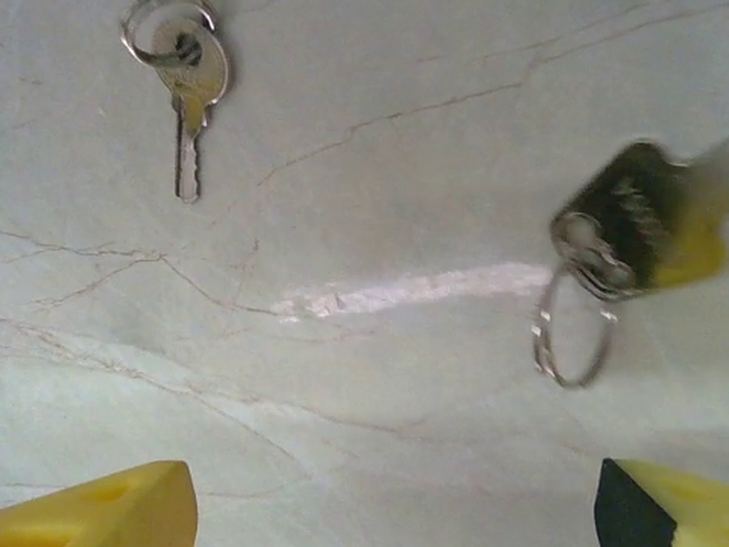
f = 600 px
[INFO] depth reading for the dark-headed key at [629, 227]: 3.6 in
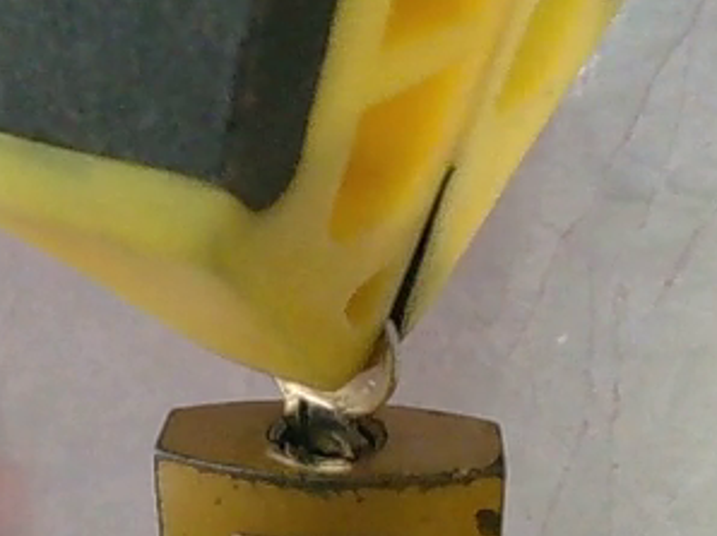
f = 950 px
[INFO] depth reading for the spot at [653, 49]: 7.5 in
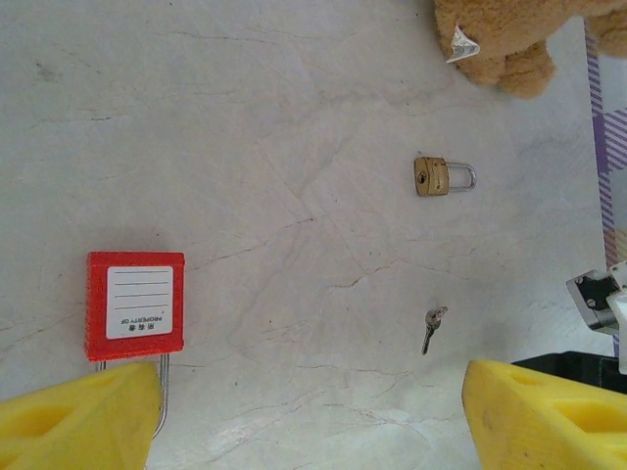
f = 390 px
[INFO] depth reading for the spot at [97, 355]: 6.1 in
